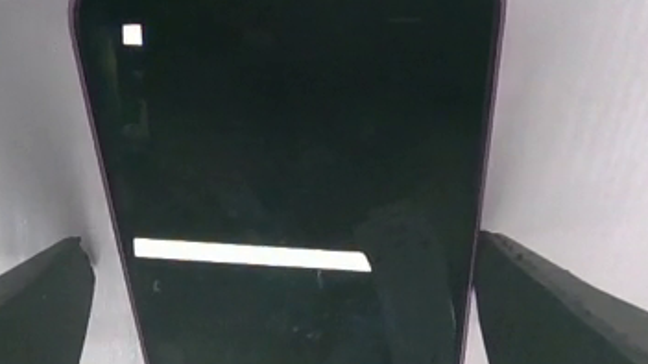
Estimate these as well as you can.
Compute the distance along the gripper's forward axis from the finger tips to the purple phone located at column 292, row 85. Looks like 0.8 centimetres.
